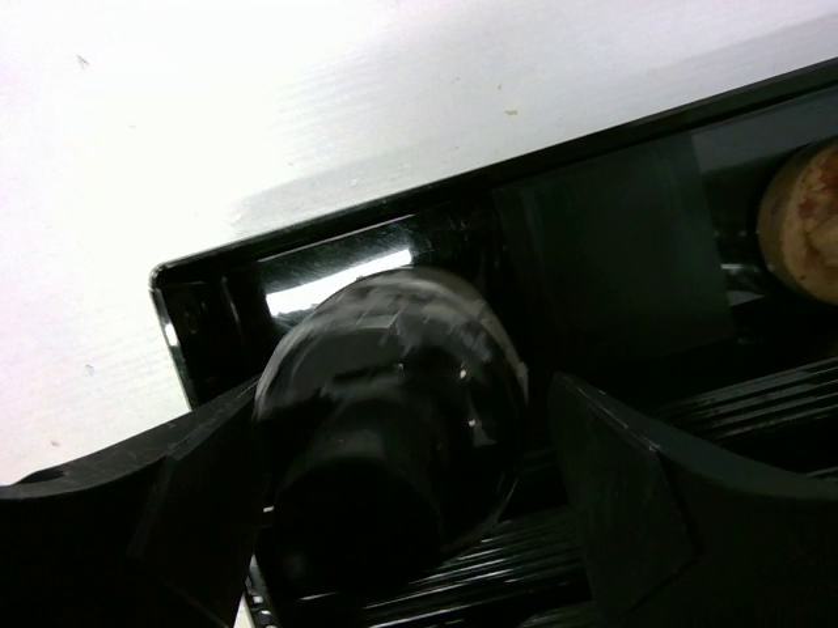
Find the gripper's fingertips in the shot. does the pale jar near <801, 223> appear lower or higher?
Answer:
Higher.
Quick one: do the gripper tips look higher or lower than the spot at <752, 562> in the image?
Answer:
Higher.
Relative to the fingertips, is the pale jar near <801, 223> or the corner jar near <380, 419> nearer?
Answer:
The corner jar.
